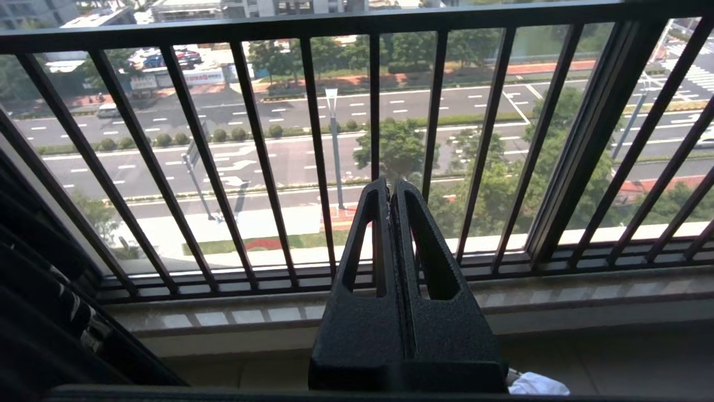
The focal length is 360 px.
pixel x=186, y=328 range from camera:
105.6 cm
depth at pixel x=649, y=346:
125.1 cm
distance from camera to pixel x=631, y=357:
124.3 cm
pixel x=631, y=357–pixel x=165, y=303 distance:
155.5 cm
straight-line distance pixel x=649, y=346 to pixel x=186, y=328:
154.9 cm
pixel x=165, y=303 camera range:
107.1 cm
